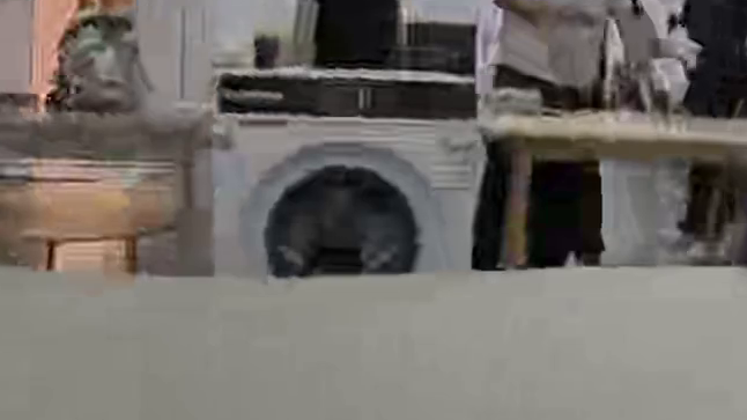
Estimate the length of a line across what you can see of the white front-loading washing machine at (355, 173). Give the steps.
Actual size: about 58.3 cm
Edges: (214, 173), (479, 173)
Size in pixels = 479 - 214 = 265 px
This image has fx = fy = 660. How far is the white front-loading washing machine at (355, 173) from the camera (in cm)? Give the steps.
Distance = focal length * actual size / size in pixels = 660 * 58.3 / 265 = 145.2 cm
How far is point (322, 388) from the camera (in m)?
0.600
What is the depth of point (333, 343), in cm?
70.6
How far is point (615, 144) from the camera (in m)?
1.440
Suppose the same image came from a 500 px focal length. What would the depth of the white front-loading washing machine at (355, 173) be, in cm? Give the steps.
Distance = focal length * actual size / size in pixels = 500 * 58.3 / 265 = 110.0 cm
